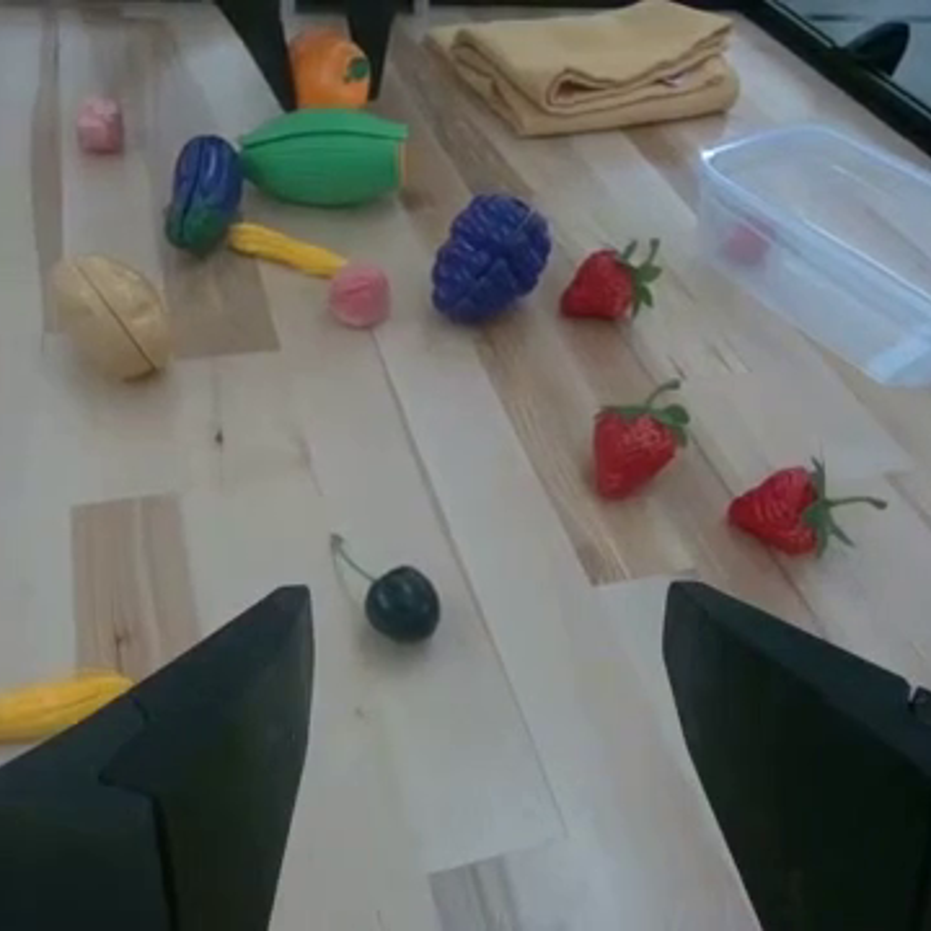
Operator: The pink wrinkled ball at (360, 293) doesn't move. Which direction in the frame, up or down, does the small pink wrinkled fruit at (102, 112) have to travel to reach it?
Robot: down
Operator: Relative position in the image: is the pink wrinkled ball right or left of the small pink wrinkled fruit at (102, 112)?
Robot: right
